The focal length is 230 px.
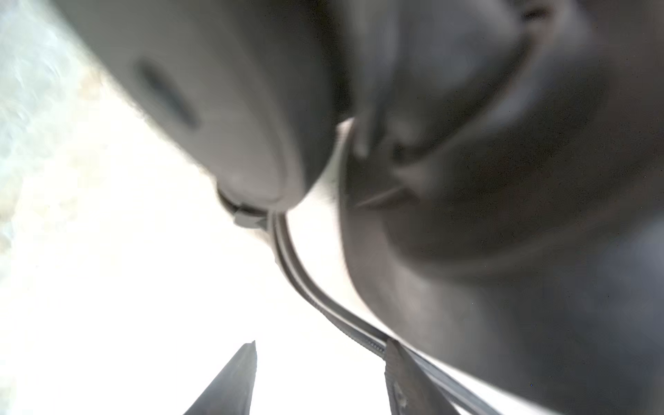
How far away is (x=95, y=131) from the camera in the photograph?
0.170 metres

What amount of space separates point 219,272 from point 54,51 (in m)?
0.189

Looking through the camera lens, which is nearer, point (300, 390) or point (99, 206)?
point (99, 206)

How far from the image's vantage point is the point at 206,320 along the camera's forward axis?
0.181m

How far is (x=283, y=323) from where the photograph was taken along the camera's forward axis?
0.658ft

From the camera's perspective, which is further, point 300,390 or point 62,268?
point 300,390

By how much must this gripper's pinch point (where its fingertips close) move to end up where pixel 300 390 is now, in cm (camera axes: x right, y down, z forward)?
(-1.7, 8.7, 10.6)

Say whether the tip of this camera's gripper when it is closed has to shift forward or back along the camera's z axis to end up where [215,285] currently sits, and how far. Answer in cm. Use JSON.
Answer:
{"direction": "forward", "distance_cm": 9.2}

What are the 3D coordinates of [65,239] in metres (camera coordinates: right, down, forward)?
(-0.174, 0.013, 0.158)

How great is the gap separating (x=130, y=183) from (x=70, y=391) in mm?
134

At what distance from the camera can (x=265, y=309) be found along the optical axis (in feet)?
0.646

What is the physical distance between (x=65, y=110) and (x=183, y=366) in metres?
0.192

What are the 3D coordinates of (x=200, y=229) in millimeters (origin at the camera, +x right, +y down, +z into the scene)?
(-97, 8, 186)

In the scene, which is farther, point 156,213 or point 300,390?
point 300,390

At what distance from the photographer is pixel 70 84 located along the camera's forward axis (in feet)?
0.553

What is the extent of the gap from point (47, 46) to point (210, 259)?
182 millimetres

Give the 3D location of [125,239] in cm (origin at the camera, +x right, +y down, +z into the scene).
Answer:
(-14.2, 1.4, 16.9)

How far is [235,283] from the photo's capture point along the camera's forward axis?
0.191 m

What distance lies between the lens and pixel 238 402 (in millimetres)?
71

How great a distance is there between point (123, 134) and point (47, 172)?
0.051 meters

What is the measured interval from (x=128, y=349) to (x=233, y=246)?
95 millimetres

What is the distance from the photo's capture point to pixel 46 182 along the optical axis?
0.519 feet

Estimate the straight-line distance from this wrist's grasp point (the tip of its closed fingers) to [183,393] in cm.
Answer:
14.5

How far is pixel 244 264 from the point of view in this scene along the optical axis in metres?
0.195

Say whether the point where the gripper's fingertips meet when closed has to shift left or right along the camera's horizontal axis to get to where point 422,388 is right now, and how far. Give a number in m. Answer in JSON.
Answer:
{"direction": "right", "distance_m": 0.030}
